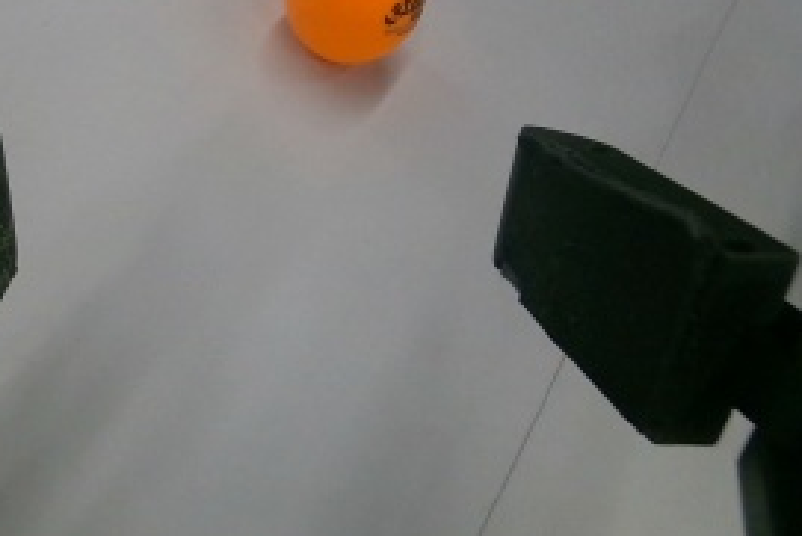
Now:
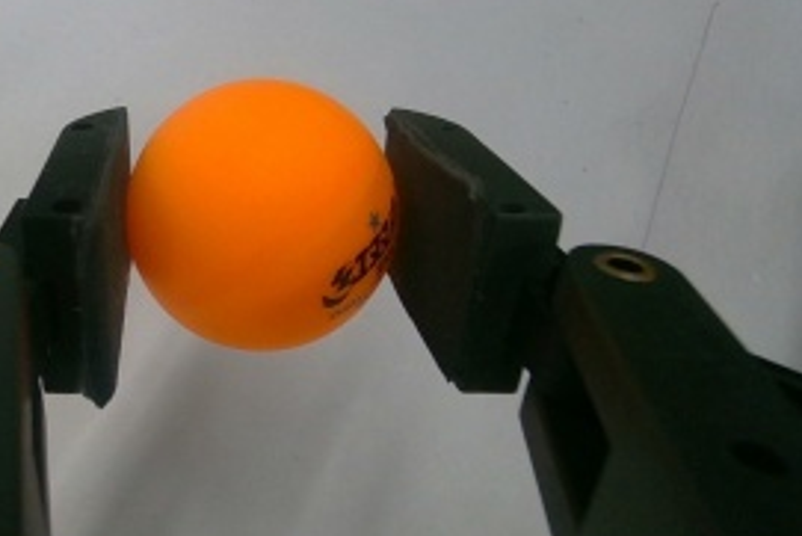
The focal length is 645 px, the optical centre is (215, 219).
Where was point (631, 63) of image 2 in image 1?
out of view
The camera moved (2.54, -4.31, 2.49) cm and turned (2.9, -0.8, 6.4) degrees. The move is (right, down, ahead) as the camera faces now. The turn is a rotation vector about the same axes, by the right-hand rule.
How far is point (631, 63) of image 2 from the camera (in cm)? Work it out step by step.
Match in image 1: out of view, so can't triangulate
Estimated depth ≈ 23.5 cm
